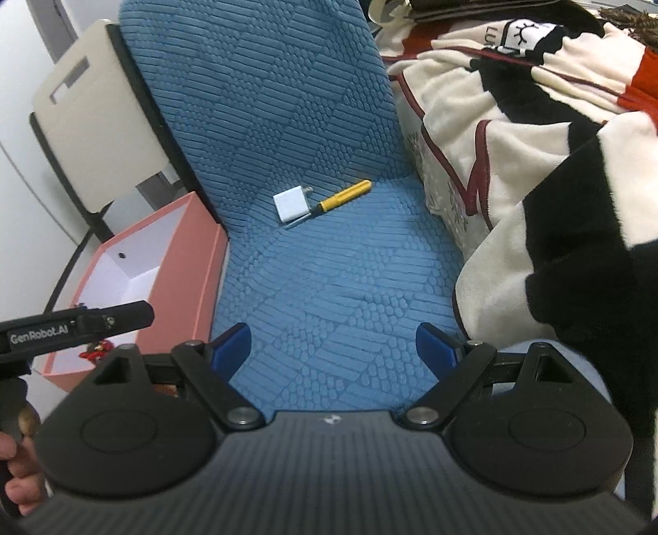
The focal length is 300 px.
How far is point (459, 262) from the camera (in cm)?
38.6
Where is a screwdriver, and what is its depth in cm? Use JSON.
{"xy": [344, 196], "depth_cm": 48.8}
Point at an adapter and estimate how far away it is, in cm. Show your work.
Position in the image: (291, 205)
Edges: (276, 211), (306, 199)
Apparent size = √((306 - 276)² + (211 - 199)²) = 32 px
Physical size ≈ 5.3 cm
Depth = focal length × physical size / apparent size = 300 × 5.3 / 32 = 49.7 cm
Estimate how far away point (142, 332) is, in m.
0.284
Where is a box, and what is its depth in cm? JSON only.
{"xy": [181, 280], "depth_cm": 39.1}
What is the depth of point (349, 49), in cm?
36.0
